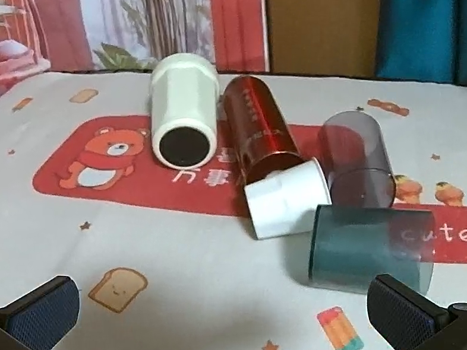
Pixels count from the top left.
When passing the white cap at (183, 79) over to the red metallic cup at (262, 141), does the object travel rightward in the photo?
=> yes
To put a marker next to the red metallic cup at (262, 141) on the side farthest from the white cap at (183, 79), should it go on the left or right of the red metallic cup at (262, 141) in the photo?
=> right
